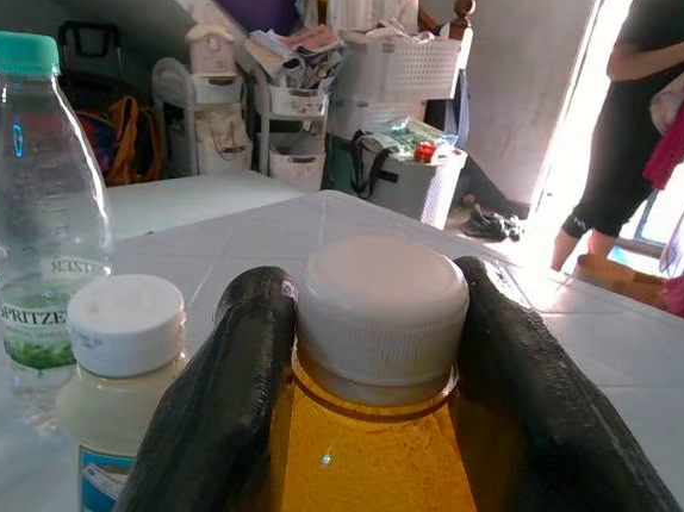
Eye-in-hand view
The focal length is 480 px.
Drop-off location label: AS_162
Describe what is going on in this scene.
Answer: A gripper with dark fingers is around a white-capped container of amber color at a white table. Two other bottles stand to the left, one of them clear with a green cap. Behind the table are carts and baskets full of household items, and a person stands near a bright opening on the right.
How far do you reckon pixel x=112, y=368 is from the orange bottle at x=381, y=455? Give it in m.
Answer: 0.115 m
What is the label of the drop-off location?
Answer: AS_162
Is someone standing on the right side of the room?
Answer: Yes, a person in dark clothes is standing on the right.
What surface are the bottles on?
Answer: A white table
